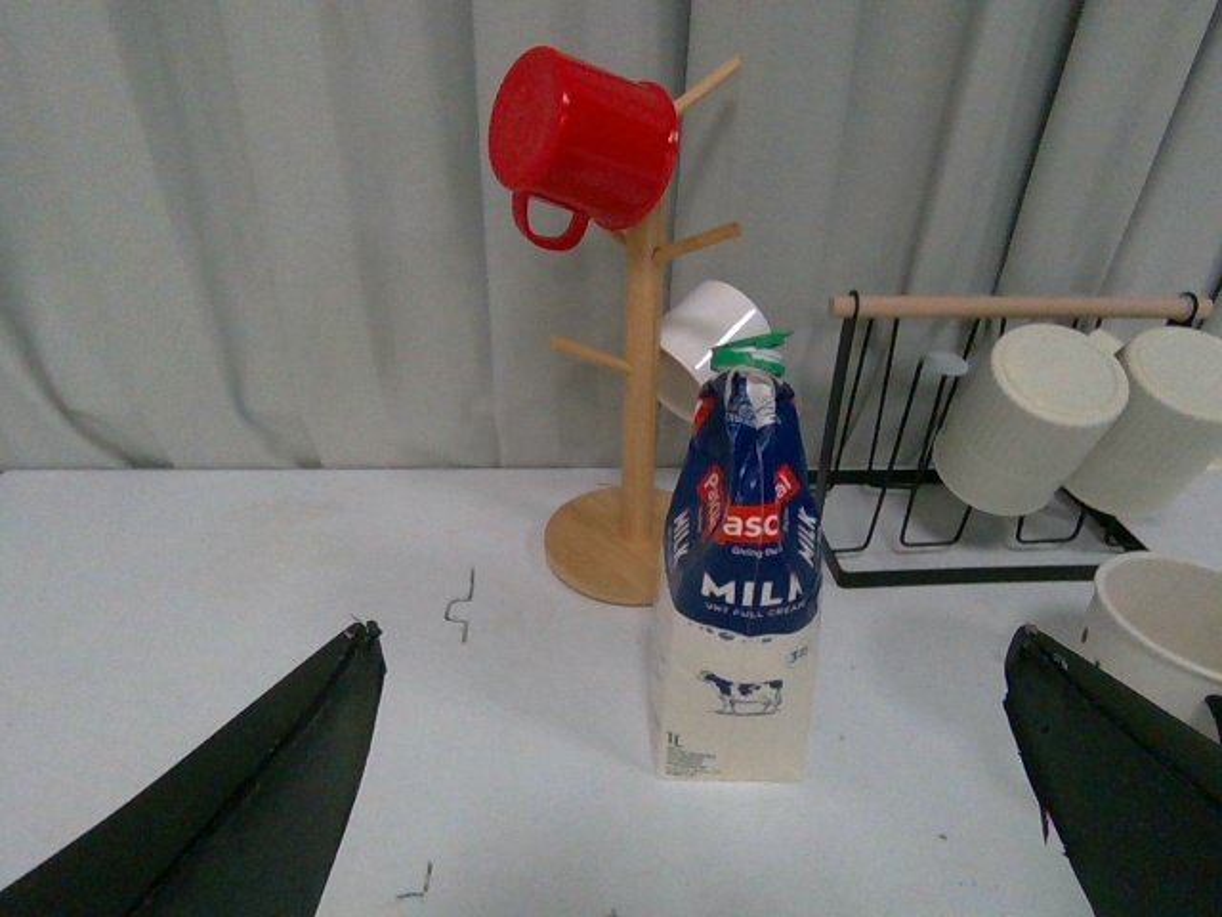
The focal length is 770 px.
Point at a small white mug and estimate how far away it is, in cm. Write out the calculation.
Position in the image: (1028, 415)
Edge pixels: (958, 498), (1096, 332)
Span in the image = √((1096 − 958)² + (498 − 332)²) = 216 px
Actual span ≈ 12.6 cm
Distance = focal length × actual span ÷ span in the image = 770 × 12.6 ÷ 216 = 44.9 cm
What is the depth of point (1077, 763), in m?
0.086
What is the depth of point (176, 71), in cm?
44.0
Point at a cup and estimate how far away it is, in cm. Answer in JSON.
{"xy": [583, 138], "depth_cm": 33.8}
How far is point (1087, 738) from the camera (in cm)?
8.4
